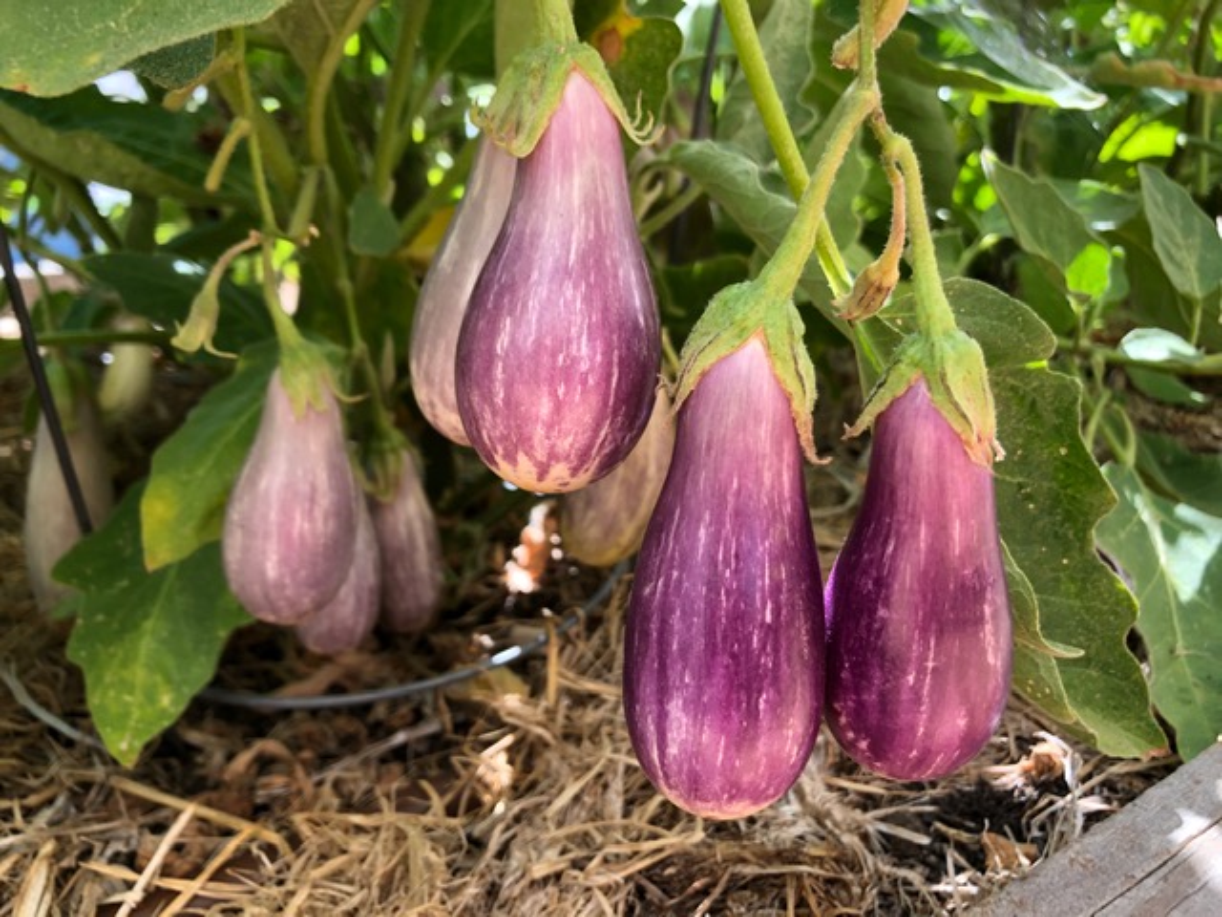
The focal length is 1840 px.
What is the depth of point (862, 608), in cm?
49.5
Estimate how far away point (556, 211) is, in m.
0.496
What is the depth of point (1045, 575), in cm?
56.9
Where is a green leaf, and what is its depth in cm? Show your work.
Location: (1068, 554)
Edge pixels: (1018, 367), (1121, 753)
Span in the image = sqrt((1121 - 1018)**2 + (753 - 367)**2) = 400 px
True span ~ 12.3 cm
Depth = focal length * true span / span in the image = 1840 * 12.3 / 400 = 56.6 cm
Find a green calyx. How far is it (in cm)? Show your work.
Location: (778, 342)
Edge pixels: (709, 306), (818, 455)
Span in the image = sqrt((818 - 709)**2 + (455 - 306)**2) = 185 px
True span ~ 4.8 cm
Depth = focal length * true span / span in the image = 1840 * 4.8 / 185 = 47.7 cm
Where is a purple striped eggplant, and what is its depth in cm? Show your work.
Location: (728, 602)
Edge pixels: (716, 816), (747, 342)
Span in the image = sqrt((747 - 716)**2 + (816 - 342)**2) = 475 px
True span ~ 12.5 cm
Depth = focal length * true span / span in the image = 1840 * 12.5 / 475 = 48.4 cm
